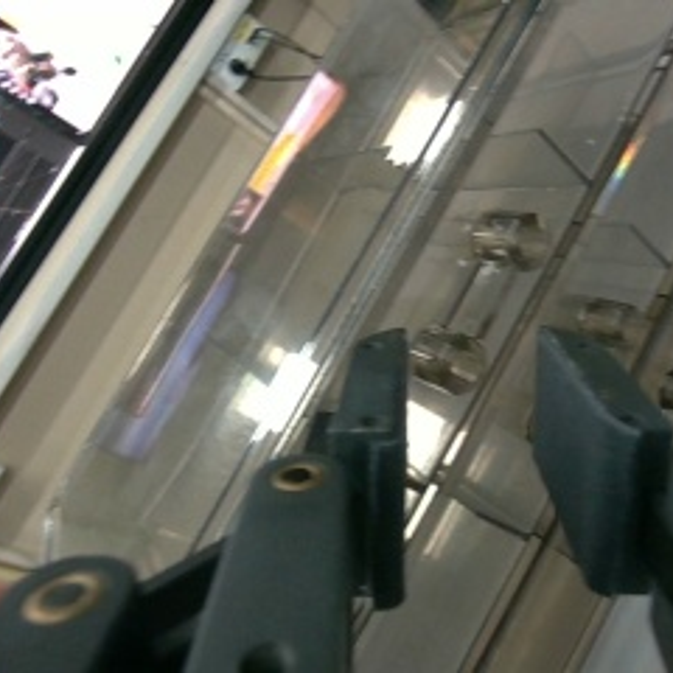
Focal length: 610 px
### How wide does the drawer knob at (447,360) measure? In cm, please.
around 1.1 cm

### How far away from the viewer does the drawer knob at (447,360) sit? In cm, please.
around 9.6 cm

